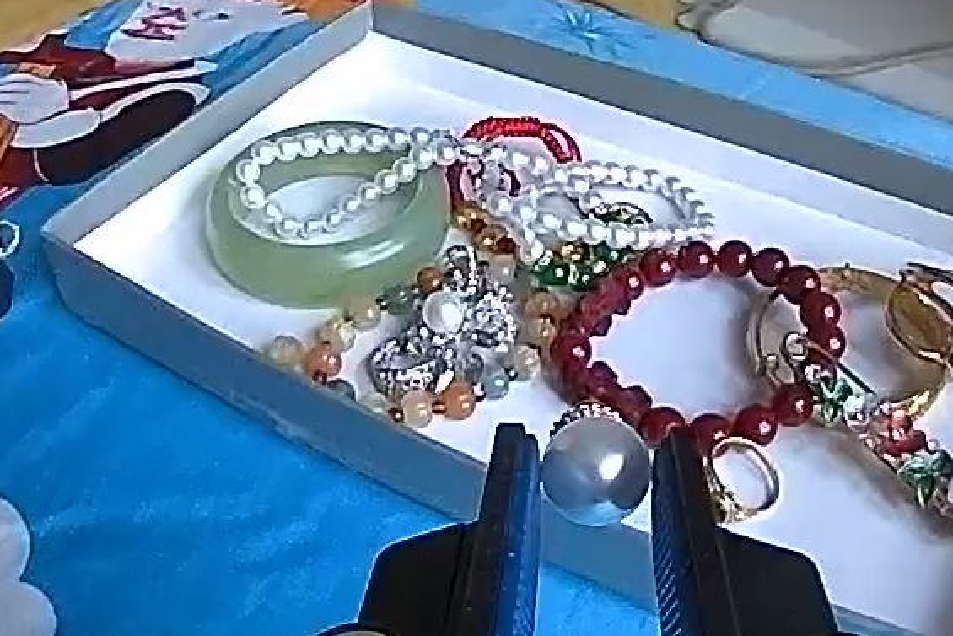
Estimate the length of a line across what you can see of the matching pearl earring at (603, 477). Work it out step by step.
Real span ≈ 1.4 cm
Endpoints: (553, 427), (635, 509)
Apparent span = √((635 - 553)² + (509 - 427)²) = 116 px
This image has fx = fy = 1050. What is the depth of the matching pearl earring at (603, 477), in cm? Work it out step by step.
Distance from the camera = focal length × real span / apparent span = 1050 × 1.4 / 116 = 12.7 cm
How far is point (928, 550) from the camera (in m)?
0.240
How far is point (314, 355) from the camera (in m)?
0.276
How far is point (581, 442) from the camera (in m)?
0.123
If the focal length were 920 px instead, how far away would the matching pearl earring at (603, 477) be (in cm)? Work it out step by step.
Distance from the camera = focal length × real span / apparent span = 920 × 1.4 / 116 = 11.1 cm
